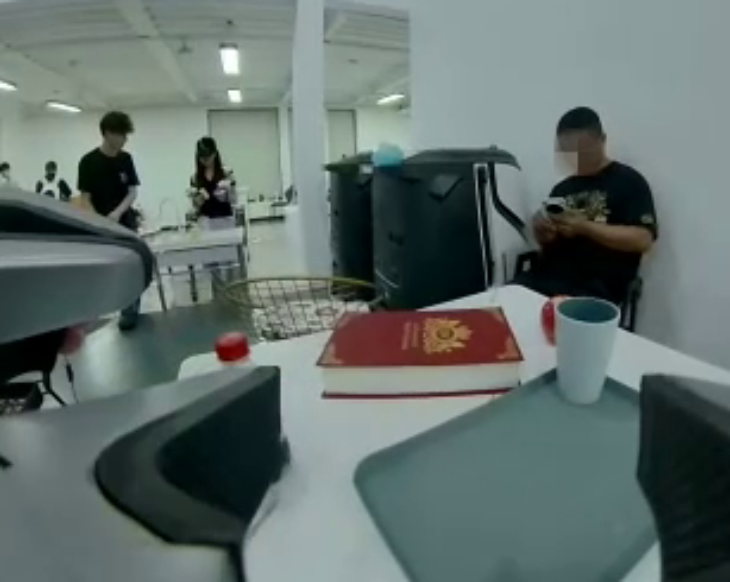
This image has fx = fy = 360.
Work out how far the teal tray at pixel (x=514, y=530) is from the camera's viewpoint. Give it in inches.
11.0in
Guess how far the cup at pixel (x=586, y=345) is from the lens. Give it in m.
0.365m
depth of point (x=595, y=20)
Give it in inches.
39.4in
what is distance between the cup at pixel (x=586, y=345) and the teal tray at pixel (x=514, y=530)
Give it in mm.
210mm
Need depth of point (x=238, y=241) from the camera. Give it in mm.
2813mm
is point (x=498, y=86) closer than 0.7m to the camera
No
